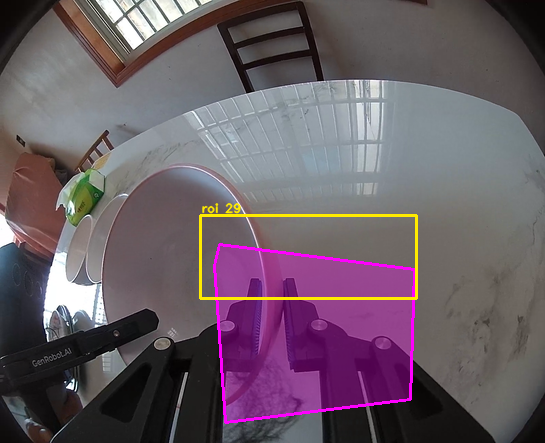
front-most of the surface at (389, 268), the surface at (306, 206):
the surface at (389, 268)
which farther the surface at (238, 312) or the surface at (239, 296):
the surface at (239, 296)
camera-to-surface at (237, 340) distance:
7.2 centimeters
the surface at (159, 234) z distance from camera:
16.1 centimeters
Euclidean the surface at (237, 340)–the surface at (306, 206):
14.3 centimeters
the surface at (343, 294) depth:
14.9 centimeters
